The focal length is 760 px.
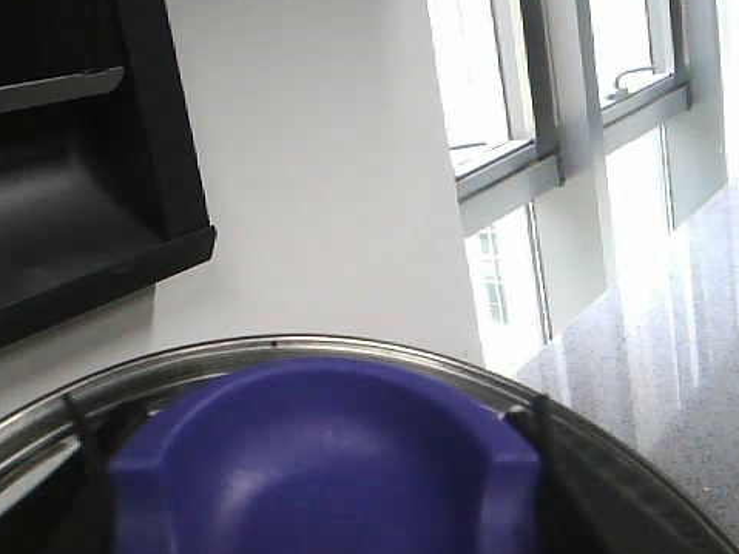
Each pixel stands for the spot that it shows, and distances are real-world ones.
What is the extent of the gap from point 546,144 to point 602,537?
5.692ft

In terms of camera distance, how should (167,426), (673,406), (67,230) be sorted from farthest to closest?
(673,406) → (67,230) → (167,426)

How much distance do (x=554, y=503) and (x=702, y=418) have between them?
759mm

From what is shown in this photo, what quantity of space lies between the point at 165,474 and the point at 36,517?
0.057ft

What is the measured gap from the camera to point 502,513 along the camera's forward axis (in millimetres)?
99

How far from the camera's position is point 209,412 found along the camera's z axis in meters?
0.105

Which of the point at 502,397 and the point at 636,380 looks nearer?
the point at 502,397

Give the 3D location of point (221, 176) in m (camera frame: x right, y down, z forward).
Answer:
(-0.112, -0.076, 0.568)

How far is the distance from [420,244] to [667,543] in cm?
68.9

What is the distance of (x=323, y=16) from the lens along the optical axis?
0.636m

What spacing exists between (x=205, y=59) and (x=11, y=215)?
0.198 meters

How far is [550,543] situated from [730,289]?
1073 mm

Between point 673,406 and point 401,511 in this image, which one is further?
point 673,406

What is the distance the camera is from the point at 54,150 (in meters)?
0.443

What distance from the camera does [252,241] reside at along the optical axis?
1.959ft

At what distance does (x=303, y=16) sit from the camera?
618 millimetres

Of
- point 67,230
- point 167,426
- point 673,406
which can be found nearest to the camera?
point 167,426

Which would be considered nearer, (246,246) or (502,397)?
(502,397)

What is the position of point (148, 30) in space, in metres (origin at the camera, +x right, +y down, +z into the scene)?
(-0.127, -0.142, 0.427)

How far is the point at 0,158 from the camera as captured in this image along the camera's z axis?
1.369 ft

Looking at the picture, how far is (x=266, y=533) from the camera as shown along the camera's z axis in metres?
0.101

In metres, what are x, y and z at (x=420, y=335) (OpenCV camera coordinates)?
(0.052, 0.059, 0.780)

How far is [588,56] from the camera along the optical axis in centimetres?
165.5
